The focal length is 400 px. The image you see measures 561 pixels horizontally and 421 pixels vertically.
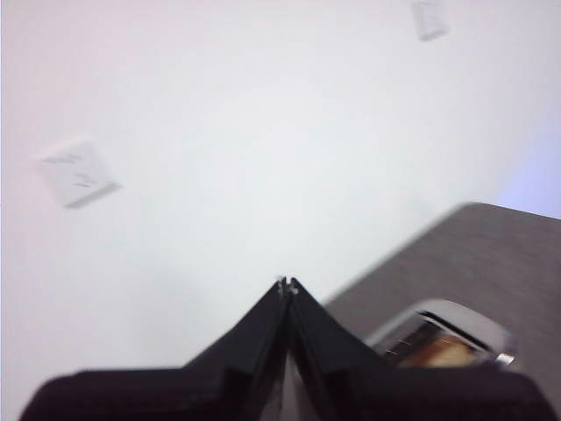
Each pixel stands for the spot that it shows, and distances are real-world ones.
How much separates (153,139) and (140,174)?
0.222 feet

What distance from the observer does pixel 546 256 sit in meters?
0.88

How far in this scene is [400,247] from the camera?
1.09m

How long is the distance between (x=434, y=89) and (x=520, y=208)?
1.866ft

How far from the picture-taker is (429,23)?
3.283 feet

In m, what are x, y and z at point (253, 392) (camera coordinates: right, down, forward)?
(-0.006, 0.034, 0.075)

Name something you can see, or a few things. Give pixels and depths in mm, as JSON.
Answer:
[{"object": "toaster", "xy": [443, 337], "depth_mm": 552}]

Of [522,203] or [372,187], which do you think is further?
[522,203]

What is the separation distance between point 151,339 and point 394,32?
879 millimetres

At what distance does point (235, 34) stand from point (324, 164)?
335 mm

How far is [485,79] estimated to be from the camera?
1.13 meters

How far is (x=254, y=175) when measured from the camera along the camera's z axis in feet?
2.77

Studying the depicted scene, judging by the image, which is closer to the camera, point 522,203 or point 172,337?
point 172,337

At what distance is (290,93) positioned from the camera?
852 millimetres

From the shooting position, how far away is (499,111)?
3.898ft

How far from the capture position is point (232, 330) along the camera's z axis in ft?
0.31

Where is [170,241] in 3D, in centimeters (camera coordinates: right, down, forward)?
(-23.0, 6.0, 78.6)

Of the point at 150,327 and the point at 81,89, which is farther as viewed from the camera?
the point at 150,327
